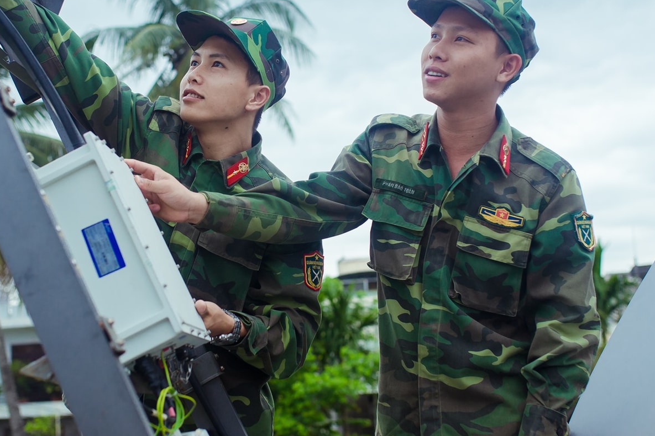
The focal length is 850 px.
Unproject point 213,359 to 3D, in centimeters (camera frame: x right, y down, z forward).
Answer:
(-29, 36, 218)

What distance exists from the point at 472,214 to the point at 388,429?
0.68 metres

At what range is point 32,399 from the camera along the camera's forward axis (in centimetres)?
2821

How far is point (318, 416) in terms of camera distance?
14542mm

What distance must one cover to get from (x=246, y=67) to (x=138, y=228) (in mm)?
1152

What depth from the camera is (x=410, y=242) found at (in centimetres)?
252

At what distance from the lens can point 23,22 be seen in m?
2.08

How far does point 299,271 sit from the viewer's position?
2.62 metres

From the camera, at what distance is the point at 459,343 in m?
2.42

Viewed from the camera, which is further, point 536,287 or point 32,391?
point 32,391

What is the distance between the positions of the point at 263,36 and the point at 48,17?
760 mm

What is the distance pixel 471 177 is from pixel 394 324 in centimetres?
49

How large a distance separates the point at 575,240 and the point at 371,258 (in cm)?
60

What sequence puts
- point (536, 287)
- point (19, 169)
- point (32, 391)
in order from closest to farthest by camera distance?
point (19, 169), point (536, 287), point (32, 391)

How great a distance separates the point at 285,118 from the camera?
15229mm

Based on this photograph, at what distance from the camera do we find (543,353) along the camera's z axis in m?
2.30

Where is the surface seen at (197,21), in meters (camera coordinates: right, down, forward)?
(-0.40, -0.61, 2.60)

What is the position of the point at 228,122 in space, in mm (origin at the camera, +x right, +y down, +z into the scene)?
(-313, -302, 2651)

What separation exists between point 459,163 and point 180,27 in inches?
38.2

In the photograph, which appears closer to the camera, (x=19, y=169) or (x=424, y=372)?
(x=19, y=169)

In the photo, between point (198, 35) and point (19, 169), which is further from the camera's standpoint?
point (198, 35)

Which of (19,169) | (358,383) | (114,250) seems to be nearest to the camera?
(19,169)

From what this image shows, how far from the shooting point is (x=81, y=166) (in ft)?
5.39
